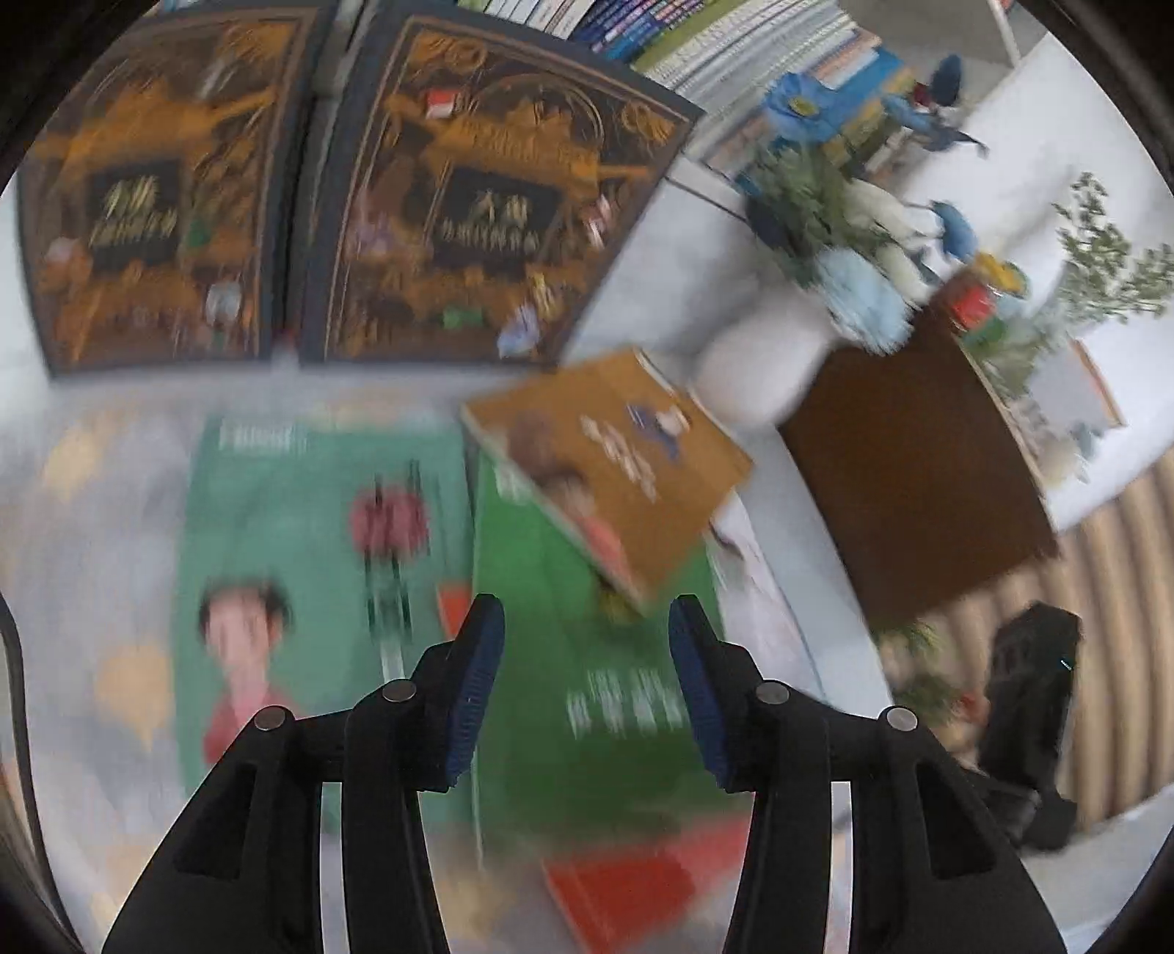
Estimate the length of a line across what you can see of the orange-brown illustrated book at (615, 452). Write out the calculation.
Physical span ≈ 16.6 cm
Edge pixels: (541, 373), (699, 541)
Span in the image = sqrt((699 - 541)^2 + (541 - 373)^2) = 231 px
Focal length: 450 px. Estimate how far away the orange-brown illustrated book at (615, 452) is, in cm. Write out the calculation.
Depth = focal length * physical span / span in the image = 450 * 16.6 / 231 = 32.3 cm
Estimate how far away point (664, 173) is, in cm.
23.0
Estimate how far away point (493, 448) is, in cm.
26.6
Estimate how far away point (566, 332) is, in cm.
32.3
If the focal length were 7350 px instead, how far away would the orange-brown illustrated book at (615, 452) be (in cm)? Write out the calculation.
Depth = focal length * physical span / span in the image = 7350 * 16.6 / 231 = 528.2 cm
